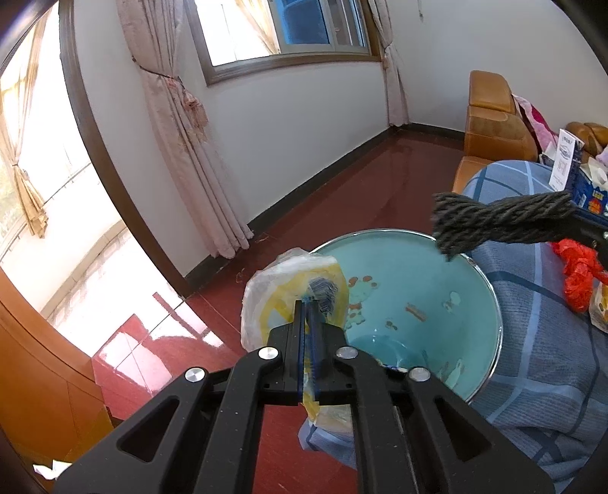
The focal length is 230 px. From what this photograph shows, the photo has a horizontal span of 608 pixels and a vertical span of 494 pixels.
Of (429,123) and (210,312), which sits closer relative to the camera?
(210,312)

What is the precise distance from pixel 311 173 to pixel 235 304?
3.222 ft

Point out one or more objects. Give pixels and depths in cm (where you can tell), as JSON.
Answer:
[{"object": "light blue basin", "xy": [414, 289], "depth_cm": 29.2}, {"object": "red tiled floor", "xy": [342, 182], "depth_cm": 164.8}, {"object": "orange sofa", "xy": [490, 114]}]

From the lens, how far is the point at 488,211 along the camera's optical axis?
0.406 feet

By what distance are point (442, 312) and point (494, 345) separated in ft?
0.407

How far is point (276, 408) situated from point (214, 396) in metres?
0.768

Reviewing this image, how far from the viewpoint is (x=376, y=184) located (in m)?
1.561

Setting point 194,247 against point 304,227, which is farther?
point 304,227

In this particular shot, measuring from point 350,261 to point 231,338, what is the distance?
2.515 ft

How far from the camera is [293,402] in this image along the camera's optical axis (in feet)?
0.219

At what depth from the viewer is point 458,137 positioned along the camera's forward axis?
190.5 centimetres

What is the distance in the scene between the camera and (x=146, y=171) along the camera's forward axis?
0.721 metres

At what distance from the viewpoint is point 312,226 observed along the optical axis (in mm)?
1324

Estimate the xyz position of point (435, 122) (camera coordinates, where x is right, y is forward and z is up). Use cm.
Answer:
(141.8, 197.4, 137.3)

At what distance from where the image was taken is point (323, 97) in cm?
132.9

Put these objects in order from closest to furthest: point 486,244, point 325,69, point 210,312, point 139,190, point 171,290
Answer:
point 486,244, point 139,190, point 210,312, point 171,290, point 325,69

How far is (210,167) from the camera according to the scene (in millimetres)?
829

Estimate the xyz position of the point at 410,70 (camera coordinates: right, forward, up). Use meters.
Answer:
(1.094, 1.684, 1.842)
